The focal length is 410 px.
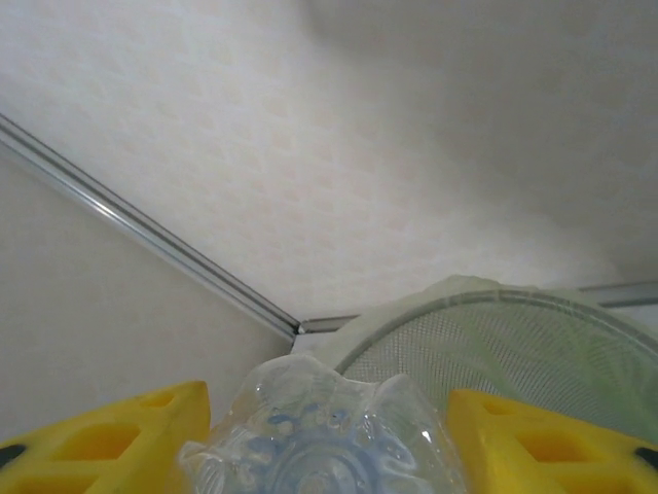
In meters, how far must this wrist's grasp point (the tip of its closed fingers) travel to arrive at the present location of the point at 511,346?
0.22

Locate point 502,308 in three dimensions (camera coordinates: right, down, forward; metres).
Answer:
(0.108, 0.036, 0.252)

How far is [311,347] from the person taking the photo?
81.8 centimetres

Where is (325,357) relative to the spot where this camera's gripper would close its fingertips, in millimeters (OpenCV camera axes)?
(-3, 46, 215)

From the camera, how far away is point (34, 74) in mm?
486

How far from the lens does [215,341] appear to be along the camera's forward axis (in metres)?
0.81

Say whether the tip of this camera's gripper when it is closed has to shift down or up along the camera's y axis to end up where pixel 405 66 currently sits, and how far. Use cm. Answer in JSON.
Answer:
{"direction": "up", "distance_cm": 19.1}

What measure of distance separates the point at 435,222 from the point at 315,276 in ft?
0.91

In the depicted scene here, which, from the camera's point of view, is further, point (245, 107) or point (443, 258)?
point (443, 258)

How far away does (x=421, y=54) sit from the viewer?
326 millimetres

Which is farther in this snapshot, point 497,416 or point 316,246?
point 316,246

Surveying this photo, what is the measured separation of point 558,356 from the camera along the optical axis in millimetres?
258

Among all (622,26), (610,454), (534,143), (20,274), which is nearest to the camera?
(610,454)

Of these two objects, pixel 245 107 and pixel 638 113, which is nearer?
pixel 638 113

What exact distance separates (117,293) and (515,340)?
0.65 meters

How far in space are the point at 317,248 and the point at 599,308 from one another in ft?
1.49

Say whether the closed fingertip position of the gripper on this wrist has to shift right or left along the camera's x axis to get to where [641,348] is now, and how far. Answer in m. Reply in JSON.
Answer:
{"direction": "right", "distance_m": 0.143}

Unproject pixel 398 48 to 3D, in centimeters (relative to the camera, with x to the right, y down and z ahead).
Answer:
(5.7, -16.4, 32.8)

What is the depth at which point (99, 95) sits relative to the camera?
48.0 centimetres

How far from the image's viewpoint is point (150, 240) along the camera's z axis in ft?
2.41

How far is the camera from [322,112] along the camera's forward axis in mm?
404

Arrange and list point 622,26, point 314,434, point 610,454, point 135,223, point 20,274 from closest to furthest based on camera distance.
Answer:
point 610,454, point 314,434, point 622,26, point 20,274, point 135,223

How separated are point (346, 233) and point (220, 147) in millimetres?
203

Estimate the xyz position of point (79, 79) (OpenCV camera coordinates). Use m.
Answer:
(-0.291, -0.199, 0.468)

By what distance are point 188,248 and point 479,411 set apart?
755 millimetres

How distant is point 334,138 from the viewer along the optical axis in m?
0.43

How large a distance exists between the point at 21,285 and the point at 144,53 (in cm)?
42.1
